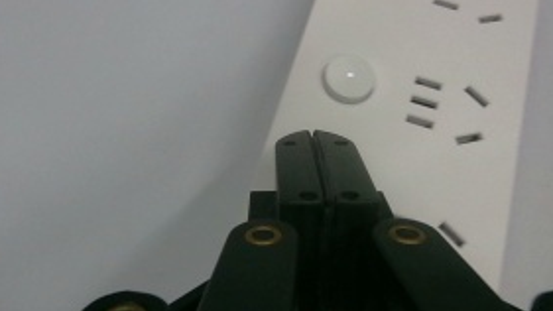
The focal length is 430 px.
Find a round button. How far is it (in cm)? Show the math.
Location: (349, 73)
Edge pixels: (323, 79), (374, 79)
Span in the image = 374 − 323 = 51 px
Physical span ≈ 1.5 cm
Distance from the camera = focal length × physical span / span in the image = 430 × 1.5 / 51 = 12.6 cm
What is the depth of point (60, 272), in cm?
13.2
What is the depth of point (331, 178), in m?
0.087
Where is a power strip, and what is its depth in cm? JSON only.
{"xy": [408, 81], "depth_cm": 12.5}
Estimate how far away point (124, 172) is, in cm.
14.2
